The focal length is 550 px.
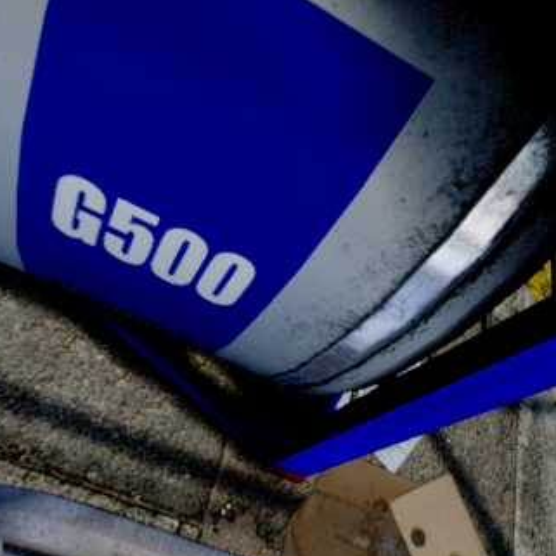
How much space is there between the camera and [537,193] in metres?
1.24

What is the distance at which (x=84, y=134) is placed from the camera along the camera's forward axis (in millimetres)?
1357

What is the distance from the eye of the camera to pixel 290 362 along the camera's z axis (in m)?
2.01

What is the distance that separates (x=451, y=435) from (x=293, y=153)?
9.66 feet

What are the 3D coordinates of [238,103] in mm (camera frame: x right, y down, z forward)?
(-83, -387, 1214)

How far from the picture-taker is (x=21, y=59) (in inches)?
49.3

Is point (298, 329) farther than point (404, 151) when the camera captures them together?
Yes

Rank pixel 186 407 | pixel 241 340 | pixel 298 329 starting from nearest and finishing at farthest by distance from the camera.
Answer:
pixel 298 329 < pixel 241 340 < pixel 186 407

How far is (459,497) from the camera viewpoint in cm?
347

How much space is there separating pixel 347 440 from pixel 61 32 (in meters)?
1.87

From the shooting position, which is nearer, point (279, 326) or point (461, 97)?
point (461, 97)

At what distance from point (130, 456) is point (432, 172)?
227 centimetres

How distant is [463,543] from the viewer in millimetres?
3349

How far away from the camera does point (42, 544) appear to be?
766 millimetres

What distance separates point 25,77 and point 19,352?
1.96 metres

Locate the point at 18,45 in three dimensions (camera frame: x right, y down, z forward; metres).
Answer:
(-0.55, -0.50, 1.23)

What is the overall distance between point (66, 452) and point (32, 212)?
1.56 m

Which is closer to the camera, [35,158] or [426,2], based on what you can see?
[426,2]

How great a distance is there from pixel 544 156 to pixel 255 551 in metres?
2.50

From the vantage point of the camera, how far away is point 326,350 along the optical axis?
184 cm

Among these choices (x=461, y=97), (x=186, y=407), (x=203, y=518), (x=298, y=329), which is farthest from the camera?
(x=186, y=407)

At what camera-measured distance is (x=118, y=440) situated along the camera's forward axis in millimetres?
2912

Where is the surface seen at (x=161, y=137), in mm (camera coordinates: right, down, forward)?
(-264, -331, 1314)
